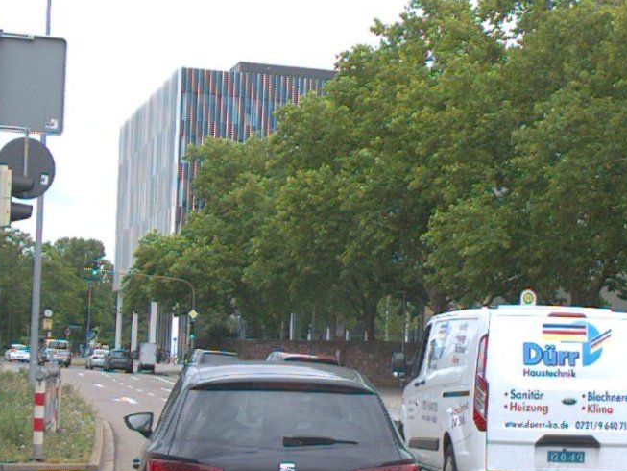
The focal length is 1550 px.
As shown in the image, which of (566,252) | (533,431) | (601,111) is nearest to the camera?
(533,431)

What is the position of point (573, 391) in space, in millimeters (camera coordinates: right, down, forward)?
(2421, 1384, 14328)

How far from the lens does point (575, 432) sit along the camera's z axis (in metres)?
14.3

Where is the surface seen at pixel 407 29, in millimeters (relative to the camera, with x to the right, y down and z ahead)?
(4522, -9359, 74703)

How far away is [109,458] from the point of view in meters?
21.9

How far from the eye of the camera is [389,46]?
77.4 m

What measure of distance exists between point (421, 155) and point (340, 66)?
17170 mm

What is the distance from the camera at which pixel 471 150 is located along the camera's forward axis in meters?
68.6

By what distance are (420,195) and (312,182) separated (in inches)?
267

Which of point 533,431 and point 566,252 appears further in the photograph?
point 566,252

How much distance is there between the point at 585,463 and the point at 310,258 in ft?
195

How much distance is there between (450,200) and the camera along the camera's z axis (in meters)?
62.4

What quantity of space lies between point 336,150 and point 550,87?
1457 cm

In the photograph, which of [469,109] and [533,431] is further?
[469,109]

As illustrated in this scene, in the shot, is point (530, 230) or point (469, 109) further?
point (469, 109)

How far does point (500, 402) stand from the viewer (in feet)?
46.8

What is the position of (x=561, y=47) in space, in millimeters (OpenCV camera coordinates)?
(9986, -7203, 62982)

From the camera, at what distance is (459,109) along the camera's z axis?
63.3m

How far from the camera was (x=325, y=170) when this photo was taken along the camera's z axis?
237ft

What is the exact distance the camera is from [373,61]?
78.5 metres

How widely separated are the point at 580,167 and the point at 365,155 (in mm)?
15839

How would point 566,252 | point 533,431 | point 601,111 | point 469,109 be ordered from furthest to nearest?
point 566,252 > point 469,109 > point 601,111 > point 533,431

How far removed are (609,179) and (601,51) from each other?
4.84 meters
